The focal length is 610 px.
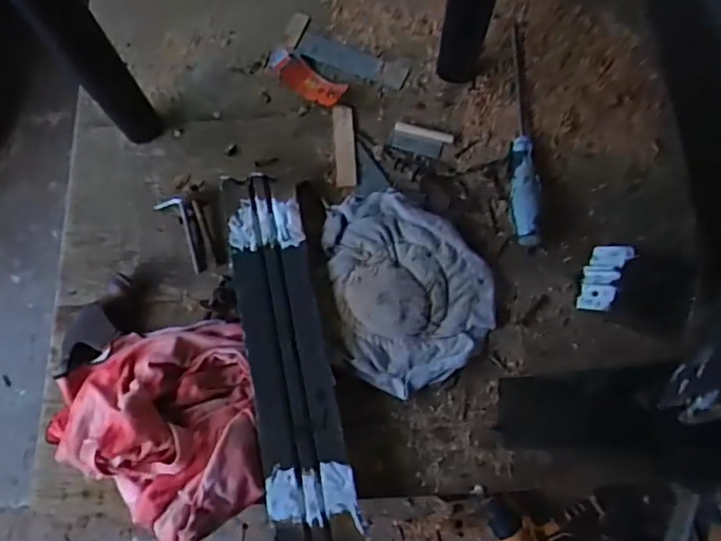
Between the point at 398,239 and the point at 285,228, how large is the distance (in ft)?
0.342

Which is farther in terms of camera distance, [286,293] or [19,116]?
[19,116]

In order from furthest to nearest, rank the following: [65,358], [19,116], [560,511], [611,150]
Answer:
[19,116] > [560,511] > [611,150] > [65,358]

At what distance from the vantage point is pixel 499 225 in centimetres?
58.4

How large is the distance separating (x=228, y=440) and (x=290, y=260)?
6.38 inches

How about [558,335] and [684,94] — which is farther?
[684,94]

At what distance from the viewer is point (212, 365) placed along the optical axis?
1.713 ft

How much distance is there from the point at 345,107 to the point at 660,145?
31.6cm

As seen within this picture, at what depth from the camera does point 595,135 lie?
2.034ft

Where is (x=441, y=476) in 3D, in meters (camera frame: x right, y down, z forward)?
(0.068, 0.172, 0.513)

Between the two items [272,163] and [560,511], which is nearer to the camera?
[272,163]

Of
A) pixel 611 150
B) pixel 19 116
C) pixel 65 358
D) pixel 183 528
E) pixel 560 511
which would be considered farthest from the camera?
pixel 19 116

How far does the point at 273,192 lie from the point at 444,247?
167 mm

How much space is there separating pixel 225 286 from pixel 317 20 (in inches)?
12.33

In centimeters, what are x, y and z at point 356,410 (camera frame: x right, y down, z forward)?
(-0.4, 12.2, 53.5)

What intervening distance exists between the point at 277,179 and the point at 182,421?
233 mm

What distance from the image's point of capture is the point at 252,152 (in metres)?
0.615

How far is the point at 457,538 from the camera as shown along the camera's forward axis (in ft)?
3.273

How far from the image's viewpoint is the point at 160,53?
2.161ft

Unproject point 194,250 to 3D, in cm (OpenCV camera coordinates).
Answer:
(-15.7, -1.9, 58.1)

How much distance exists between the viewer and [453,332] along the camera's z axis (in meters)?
0.543

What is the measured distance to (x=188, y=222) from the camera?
0.588m

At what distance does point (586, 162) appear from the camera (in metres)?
0.611
